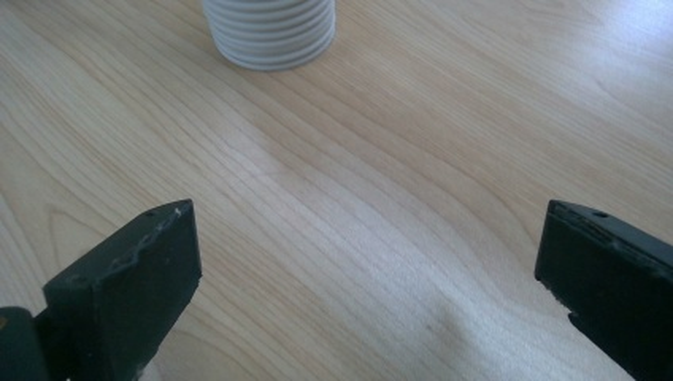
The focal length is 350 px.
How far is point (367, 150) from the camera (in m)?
0.166
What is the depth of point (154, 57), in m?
0.200
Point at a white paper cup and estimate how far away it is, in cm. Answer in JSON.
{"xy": [272, 34], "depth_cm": 17.3}
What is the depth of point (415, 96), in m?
0.182
